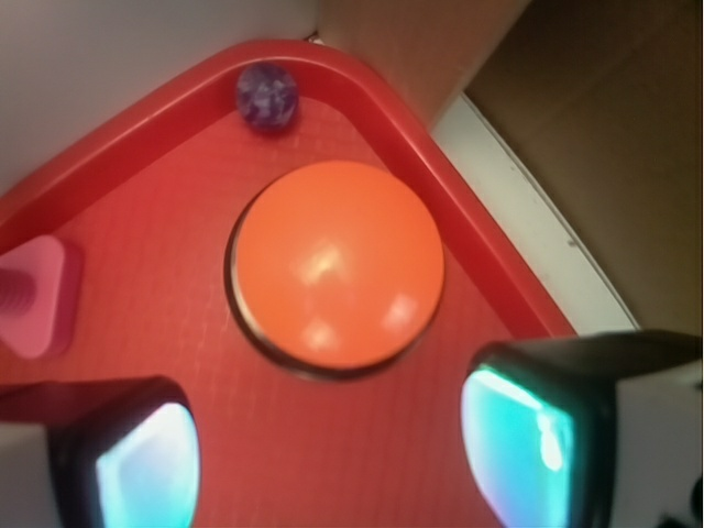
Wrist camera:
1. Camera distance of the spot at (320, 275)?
11.9 cm
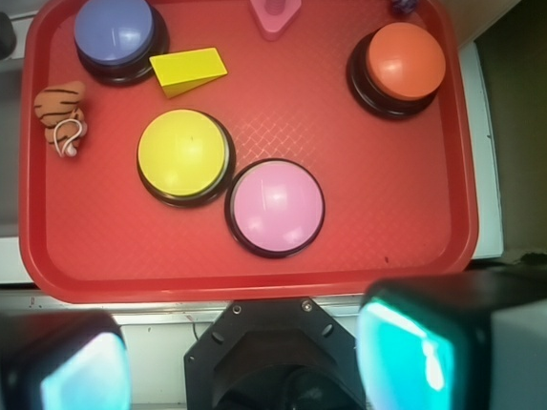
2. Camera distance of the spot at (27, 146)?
25.7 cm
